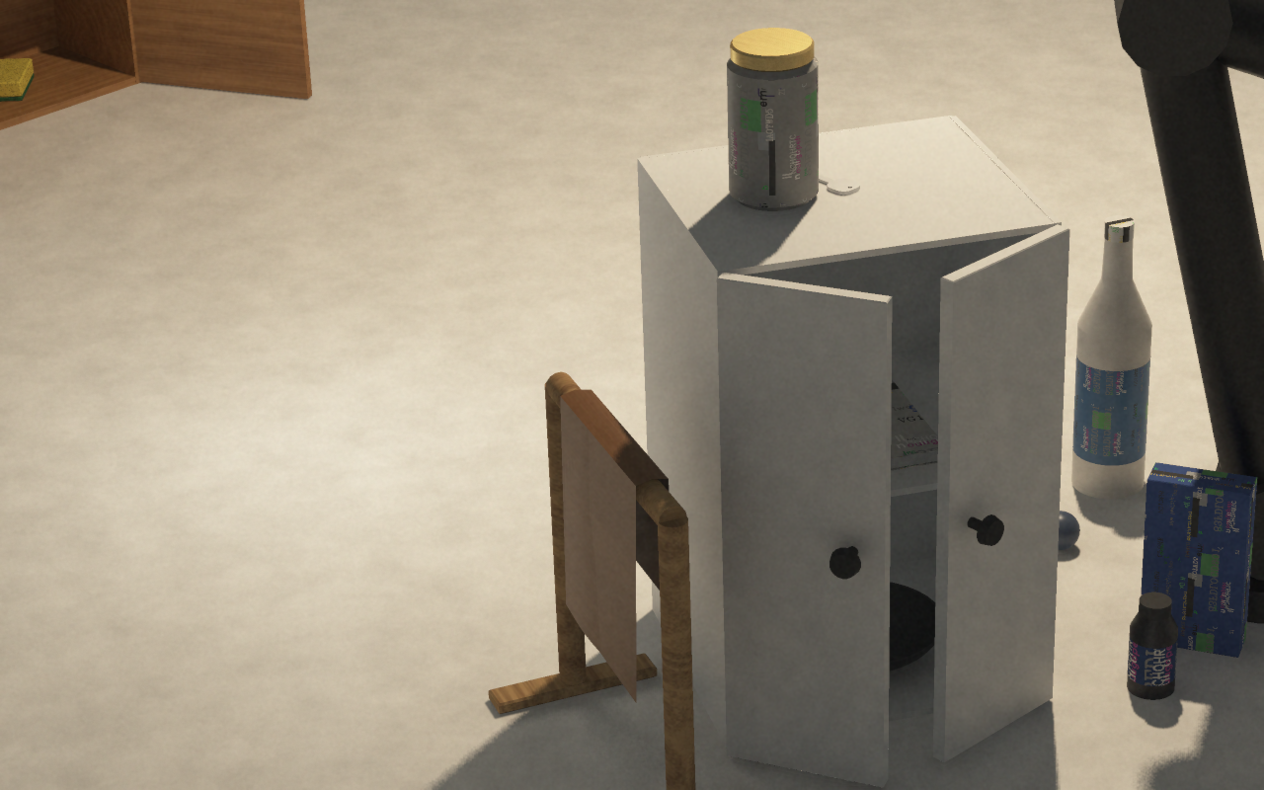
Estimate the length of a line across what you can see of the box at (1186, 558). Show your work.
Physical span ≈ 10.2 cm
Edges: (1142, 556), (1250, 563)
Span in pixels = √((1250 - 1142)² + (563 - 556)²) = 108 px
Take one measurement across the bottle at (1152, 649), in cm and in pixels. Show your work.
Physical span ≈ 10.3 cm
Edges: (1150, 699), (1155, 593)
Span in pixels = √((1155 - 1150)² + (699 - 593)²) = 106 px
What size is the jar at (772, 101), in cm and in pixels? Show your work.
Physical span ≈ 15.9 cm
Edges: (772, 28), (772, 210)
Span in pixels = 210 - 28 = 182 px
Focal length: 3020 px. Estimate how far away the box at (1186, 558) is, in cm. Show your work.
Distance from the camera = focal length × physical span / span in pixels = 3020 × 10.2 / 108 = 285.2 cm
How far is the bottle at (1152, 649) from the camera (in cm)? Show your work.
Distance from the camera = focal length × physical span / span in pixels = 3020 × 10.3 / 106 = 293.5 cm
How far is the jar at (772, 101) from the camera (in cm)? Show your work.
Distance from the camera = focal length × physical span / span in pixels = 3020 × 15.9 / 182 = 263.8 cm
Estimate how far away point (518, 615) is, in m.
2.989
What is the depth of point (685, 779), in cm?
259.7
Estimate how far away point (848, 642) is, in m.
2.646
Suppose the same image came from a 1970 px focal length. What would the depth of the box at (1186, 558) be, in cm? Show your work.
Distance from the camera = focal length × physical span / span in pixels = 1970 × 10.2 / 108 = 186.1 cm
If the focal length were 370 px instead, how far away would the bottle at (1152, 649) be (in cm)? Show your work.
Distance from the camera = focal length × physical span / span in pixels = 370 × 10.3 / 106 = 36.0 cm
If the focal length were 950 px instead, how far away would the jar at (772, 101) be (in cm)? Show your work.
Distance from the camera = focal length × physical span / span in pixels = 950 × 15.9 / 182 = 83.0 cm
